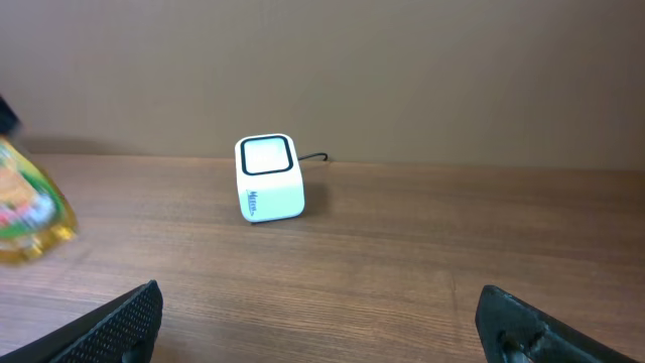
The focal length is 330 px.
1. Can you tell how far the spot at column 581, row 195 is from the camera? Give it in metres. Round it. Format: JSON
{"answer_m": 0.49}
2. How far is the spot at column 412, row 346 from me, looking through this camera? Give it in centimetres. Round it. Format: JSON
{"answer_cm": 28}
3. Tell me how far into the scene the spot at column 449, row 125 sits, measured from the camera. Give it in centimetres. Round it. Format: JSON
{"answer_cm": 57}
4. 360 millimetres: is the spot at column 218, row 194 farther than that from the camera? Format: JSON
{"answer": true}
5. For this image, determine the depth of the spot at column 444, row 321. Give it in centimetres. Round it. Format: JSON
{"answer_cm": 30}
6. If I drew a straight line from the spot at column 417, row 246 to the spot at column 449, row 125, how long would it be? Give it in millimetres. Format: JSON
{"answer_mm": 267}
